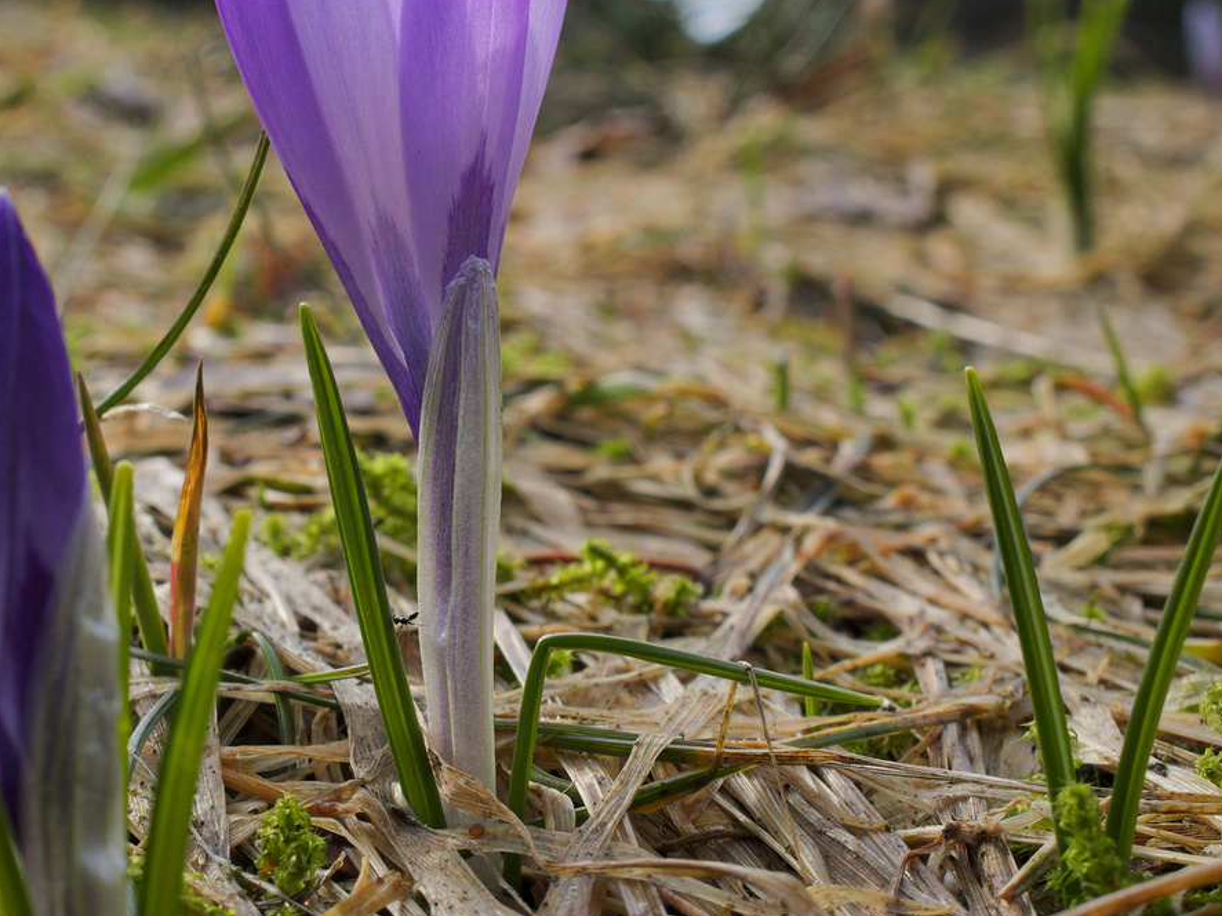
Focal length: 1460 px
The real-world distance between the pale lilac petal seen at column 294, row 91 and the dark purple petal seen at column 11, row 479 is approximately 3.7 centimeters.
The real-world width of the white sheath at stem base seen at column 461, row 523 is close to 0.7 centimeters.
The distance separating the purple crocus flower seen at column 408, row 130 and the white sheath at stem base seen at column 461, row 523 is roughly 3.2 centimeters.
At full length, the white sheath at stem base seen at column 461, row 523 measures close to 4.2 centimeters.
